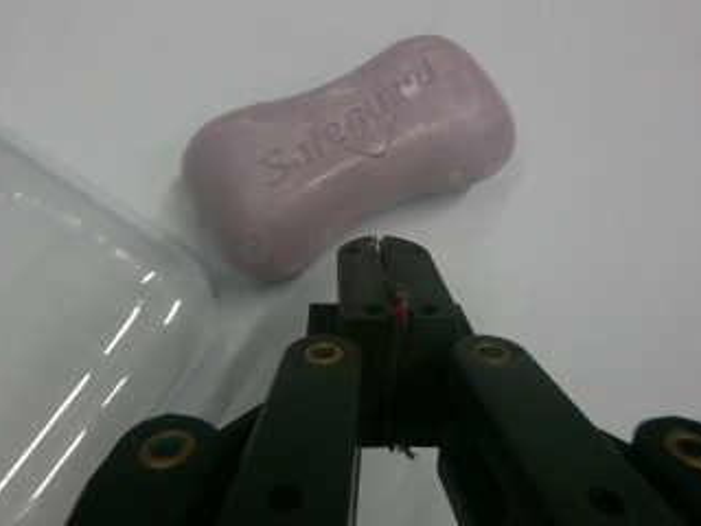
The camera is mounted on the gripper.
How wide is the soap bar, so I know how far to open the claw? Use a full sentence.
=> The true width of the soap bar is 0.039 meters.
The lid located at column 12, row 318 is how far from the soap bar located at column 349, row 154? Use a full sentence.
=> The Euclidean distance from the soap bar to the lid measures 0.107 meters.
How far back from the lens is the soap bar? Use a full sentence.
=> The distance from the camera to the soap bar comes out to 0.124 meters.
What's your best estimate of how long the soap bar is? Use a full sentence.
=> The length of the soap bar is about 0.089 meters.
